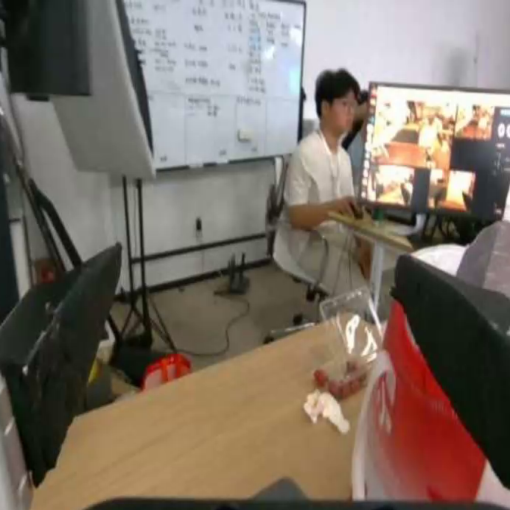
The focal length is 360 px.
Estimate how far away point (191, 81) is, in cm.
266.4
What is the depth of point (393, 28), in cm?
352.1
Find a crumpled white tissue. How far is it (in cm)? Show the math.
Pixel: (326, 408)
Endpoints: (305, 401), (344, 416)
Size in the image = sqrt((344 - 305)^2 + (416 - 401)^2) = 42 px
True size ≈ 7.1 cm
Depth = focal length * true size / size in the image = 360 * 7.1 / 42 = 60.9 cm
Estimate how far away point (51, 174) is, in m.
2.560
